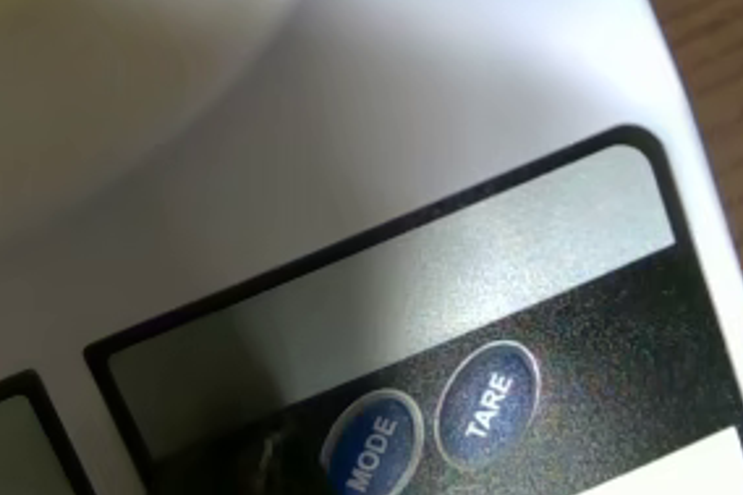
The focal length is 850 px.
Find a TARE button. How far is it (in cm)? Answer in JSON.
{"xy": [490, 396], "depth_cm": 9.6}
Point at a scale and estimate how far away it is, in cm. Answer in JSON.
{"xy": [409, 263], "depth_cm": 9.4}
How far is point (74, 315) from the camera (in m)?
0.092
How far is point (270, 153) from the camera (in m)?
0.091
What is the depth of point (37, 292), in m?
0.091
